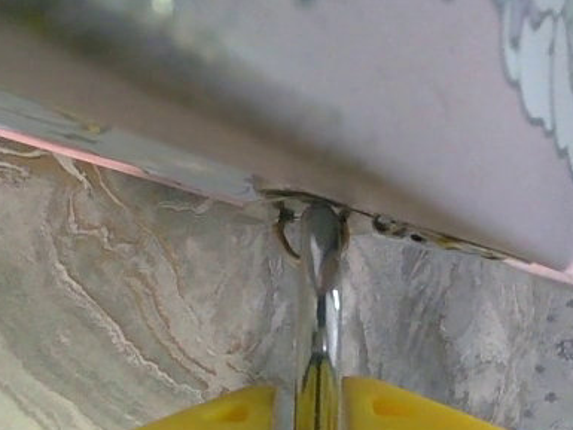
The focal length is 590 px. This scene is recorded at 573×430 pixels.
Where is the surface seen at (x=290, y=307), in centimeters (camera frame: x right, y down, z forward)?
(0.1, 2.7, 17.3)

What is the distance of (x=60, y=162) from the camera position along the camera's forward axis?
101 millimetres

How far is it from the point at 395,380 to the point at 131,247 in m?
0.172

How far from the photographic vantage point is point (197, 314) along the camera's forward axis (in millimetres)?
138

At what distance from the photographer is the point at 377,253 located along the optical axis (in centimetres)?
21.8

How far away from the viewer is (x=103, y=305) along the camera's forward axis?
0.114m

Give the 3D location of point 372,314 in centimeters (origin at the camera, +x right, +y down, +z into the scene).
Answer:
(3.3, 3.8, 22.5)

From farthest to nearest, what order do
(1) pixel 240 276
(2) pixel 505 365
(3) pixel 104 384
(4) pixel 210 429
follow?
(2) pixel 505 365 > (1) pixel 240 276 > (3) pixel 104 384 > (4) pixel 210 429

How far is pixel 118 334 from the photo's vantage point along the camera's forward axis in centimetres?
11.9

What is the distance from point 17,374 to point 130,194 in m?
0.038

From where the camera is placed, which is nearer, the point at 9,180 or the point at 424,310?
the point at 9,180

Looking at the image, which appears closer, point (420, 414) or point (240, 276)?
point (420, 414)

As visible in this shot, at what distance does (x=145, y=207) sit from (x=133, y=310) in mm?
21

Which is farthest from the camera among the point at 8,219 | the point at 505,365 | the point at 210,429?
the point at 505,365

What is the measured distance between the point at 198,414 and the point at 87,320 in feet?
0.141

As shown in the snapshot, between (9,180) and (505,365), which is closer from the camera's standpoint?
(9,180)

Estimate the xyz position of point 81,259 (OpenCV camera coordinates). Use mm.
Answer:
(-38, 8, 108)

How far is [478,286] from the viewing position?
34.9cm

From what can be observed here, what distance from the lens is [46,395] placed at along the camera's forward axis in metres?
0.107

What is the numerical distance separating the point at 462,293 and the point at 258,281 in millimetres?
198

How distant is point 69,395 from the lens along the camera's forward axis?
111 millimetres

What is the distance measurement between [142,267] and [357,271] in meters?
0.102

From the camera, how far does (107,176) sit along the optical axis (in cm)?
11.0
